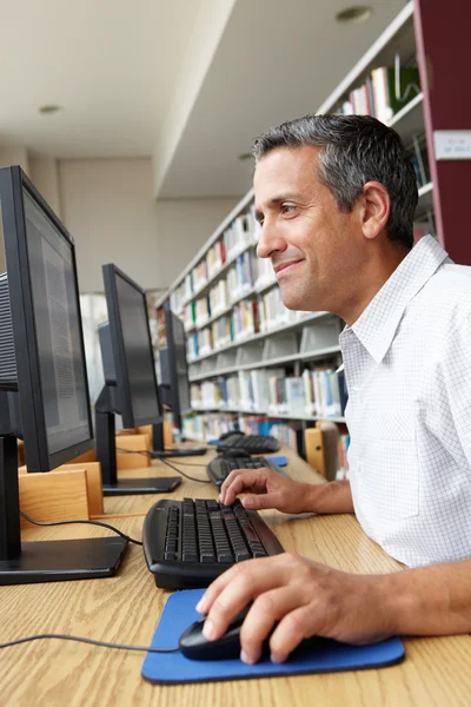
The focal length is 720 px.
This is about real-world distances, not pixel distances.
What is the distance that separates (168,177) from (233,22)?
3247 millimetres

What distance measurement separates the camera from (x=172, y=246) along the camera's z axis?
862 cm

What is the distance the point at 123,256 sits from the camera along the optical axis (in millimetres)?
8484

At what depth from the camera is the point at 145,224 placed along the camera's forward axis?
858cm

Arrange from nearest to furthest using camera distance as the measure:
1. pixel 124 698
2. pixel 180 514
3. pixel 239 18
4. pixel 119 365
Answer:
pixel 124 698, pixel 180 514, pixel 119 365, pixel 239 18

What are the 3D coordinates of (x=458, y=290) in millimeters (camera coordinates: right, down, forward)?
(263, -74, 851)

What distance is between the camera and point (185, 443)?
10.9ft

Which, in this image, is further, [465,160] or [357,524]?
[465,160]

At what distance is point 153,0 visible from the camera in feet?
18.0

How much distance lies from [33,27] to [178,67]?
1.37 meters

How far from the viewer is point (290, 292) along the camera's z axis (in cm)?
118

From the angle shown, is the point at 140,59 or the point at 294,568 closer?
the point at 294,568

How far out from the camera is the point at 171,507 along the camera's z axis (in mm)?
1144

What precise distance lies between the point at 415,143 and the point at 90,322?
20.1 feet

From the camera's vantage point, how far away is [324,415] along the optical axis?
3.94 m

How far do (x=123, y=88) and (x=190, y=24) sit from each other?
1215 millimetres

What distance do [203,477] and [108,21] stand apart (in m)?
4.92

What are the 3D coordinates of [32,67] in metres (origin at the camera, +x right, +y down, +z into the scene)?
(-1.78, -2.50, 6.31)

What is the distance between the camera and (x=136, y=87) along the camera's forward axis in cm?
685

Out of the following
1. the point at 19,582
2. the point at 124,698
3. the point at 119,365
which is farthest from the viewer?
the point at 119,365

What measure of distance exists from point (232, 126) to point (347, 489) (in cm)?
576

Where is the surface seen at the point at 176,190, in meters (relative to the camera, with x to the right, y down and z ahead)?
(-0.69, -1.89, 8.34)

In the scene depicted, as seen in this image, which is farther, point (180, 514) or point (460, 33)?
point (460, 33)
